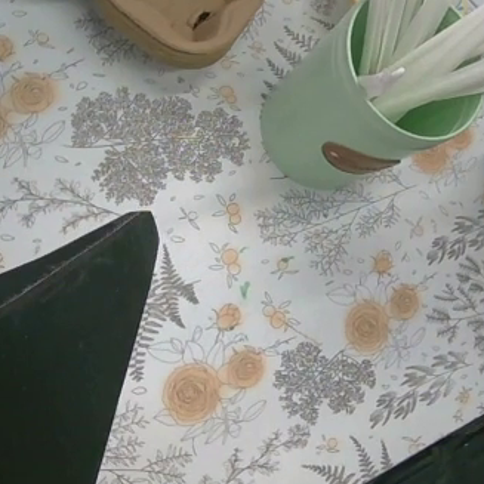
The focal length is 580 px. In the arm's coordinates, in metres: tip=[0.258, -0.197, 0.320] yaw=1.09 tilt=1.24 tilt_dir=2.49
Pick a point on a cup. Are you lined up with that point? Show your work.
Cup: at (326, 135)
Going straight down, the gripper lands at: (135, 304)
Error right in the image ≈ 0.098 m
Error up in the image ≈ 0.109 m
Image right, in the arm's axes = (cos(yaw), sin(yaw)) = (cos(1.09), sin(1.09)) = (0.462, 0.887)
Image up, in the arm's axes = (-sin(yaw), cos(yaw)) = (-0.887, 0.462)
Move = error right × image right + error up × image up = 0.098 × (0.462, 0.887) + 0.109 × (-0.887, 0.462) = (-0.051, 0.137) m
Goal = tip + move = (0.258, -0.197) + (-0.051, 0.137) = (0.207, -0.060) m
Length of the move = √((-0.051)² + 0.137²) = 0.146 m
Lined up (within 0.02 m)? 0.146 ≥ 0.02, so no
